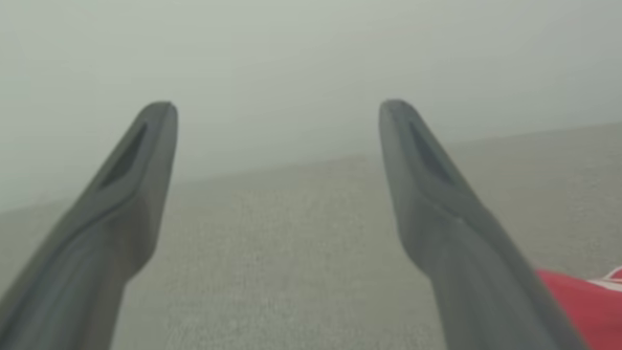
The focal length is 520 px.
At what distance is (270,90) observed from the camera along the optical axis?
671 millimetres

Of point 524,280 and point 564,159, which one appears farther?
point 564,159

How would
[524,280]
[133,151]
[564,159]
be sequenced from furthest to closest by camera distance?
[564,159], [133,151], [524,280]

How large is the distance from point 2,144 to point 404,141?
2.408ft

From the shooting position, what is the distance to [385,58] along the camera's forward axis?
66.0 cm

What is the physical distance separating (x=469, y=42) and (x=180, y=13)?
37.5 centimetres

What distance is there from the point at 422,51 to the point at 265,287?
417 millimetres

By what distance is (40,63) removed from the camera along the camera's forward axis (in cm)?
63.1

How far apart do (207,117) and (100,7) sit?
0.196 metres

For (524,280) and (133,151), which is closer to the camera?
(524,280)

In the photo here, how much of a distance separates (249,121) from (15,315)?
2.079 ft

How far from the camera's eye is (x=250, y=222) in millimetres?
437

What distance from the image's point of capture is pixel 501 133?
0.727 meters

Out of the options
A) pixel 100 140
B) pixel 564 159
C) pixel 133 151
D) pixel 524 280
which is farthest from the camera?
pixel 100 140

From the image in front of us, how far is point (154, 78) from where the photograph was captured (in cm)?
65.1

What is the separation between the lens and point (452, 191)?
8.2cm

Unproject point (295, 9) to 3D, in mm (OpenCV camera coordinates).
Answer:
(-19, -207, 620)

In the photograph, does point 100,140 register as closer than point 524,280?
No

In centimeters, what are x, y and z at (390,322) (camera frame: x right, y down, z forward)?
(4.7, 8.6, 32.4)

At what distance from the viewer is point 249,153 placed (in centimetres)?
71.3

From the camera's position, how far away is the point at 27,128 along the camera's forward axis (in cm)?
67.4

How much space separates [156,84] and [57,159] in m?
0.183

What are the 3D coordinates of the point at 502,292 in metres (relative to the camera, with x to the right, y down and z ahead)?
(0.024, 0.014, 0.068)
